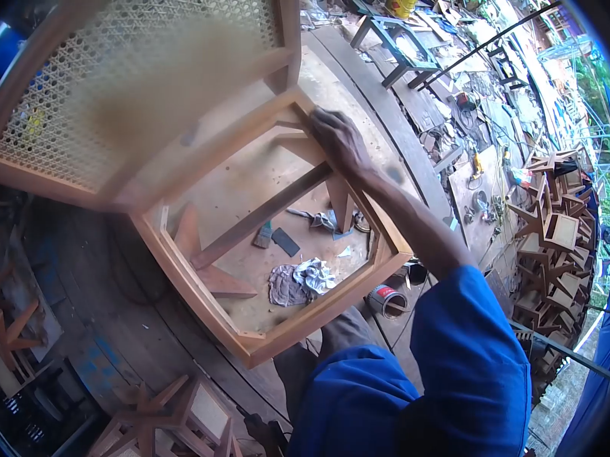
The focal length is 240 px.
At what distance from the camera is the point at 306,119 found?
46.5 centimetres

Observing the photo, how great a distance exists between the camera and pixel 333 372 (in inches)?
18.08

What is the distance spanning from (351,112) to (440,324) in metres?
0.951

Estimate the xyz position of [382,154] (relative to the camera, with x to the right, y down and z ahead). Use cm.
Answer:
(34.4, -32.9, 96.5)

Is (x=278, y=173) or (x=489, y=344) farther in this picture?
(x=278, y=173)

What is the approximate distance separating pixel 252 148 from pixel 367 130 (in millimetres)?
512

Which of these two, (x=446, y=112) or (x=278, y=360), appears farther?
(x=446, y=112)

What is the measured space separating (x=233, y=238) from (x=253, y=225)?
0.062m

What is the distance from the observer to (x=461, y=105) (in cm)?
167.5

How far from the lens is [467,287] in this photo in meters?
0.250

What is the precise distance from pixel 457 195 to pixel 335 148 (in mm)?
1763

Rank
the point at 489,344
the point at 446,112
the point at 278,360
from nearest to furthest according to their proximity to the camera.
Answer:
the point at 489,344 < the point at 278,360 < the point at 446,112

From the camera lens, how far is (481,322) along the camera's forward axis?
0.641 feet

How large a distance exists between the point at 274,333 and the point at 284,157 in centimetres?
68.0

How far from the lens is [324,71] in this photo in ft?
2.995

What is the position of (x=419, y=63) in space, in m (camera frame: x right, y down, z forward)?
(0.800, -1.123, 1.157)

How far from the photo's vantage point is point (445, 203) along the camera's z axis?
1.479 m

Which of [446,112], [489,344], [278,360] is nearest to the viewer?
[489,344]

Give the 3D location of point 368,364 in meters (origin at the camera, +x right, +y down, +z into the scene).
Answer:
(0.158, 0.325, 0.481)

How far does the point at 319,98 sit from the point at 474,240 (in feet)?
6.015

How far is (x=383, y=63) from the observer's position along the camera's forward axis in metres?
1.528

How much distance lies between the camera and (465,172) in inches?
67.26
